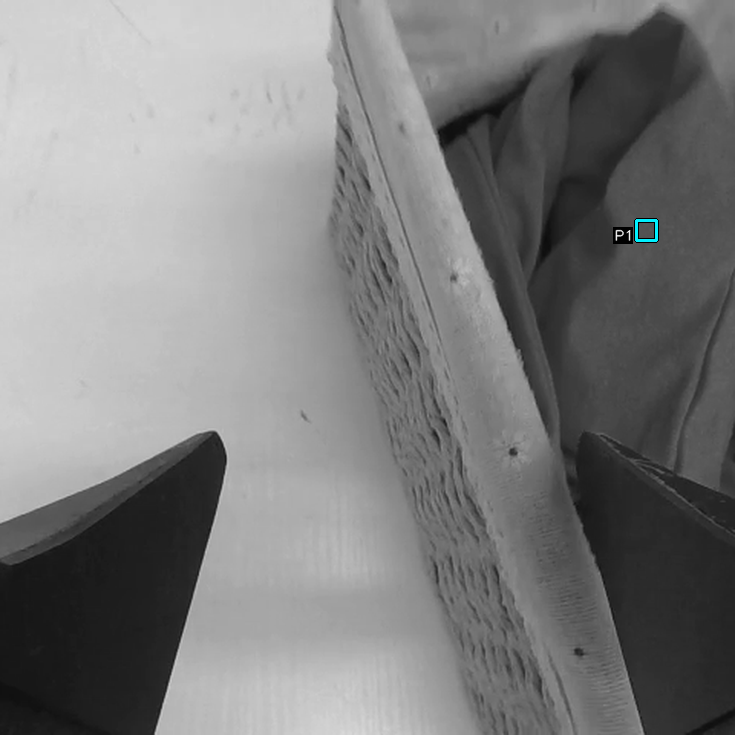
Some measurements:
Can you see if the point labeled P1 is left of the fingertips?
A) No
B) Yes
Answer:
A
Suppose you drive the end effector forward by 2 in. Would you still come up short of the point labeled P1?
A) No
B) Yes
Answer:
B
